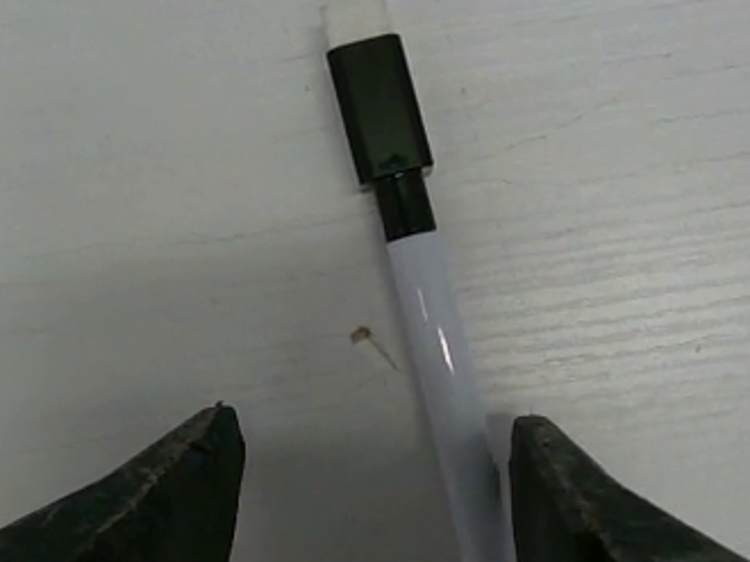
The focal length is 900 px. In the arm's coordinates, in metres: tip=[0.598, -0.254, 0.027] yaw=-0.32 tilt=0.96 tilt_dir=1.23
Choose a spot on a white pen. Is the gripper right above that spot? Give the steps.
White pen: pixel (367, 69)
Going straight down, the gripper lands at: (371, 433)
Offset right in the picture ≈ -0.001 m
Offset up in the picture ≈ 0.061 m
Picture right, in the arm's axes = (cos(yaw), sin(yaw)) = (cos(-0.32), sin(-0.32)) = (0.949, -0.315)
Picture up, in the arm's axes = (-sin(yaw), cos(yaw)) = (0.315, 0.949)
Move = offset right * picture right + offset up * picture up = -0.001 * (0.949, -0.315) + 0.061 * (0.315, 0.949) = (0.018, 0.058) m
Goal = tip + move = (0.598, -0.254) + (0.018, 0.058) = (0.616, -0.196) m
Distance to move = sqrt(0.018^2 + 0.058^2) = 0.061 m
Lined up (within 0.02 m)? 0.061 >= 0.02, so no
